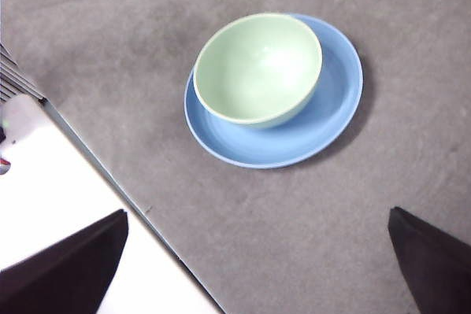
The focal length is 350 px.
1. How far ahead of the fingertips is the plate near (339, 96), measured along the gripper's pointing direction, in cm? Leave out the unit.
26.6
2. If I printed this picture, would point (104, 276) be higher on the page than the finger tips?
no
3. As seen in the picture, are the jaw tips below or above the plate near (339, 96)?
below
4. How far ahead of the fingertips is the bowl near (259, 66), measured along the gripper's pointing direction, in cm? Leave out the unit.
31.2
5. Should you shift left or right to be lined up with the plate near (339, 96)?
right
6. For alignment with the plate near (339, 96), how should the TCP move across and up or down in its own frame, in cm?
right: 8.6, down: 2.8
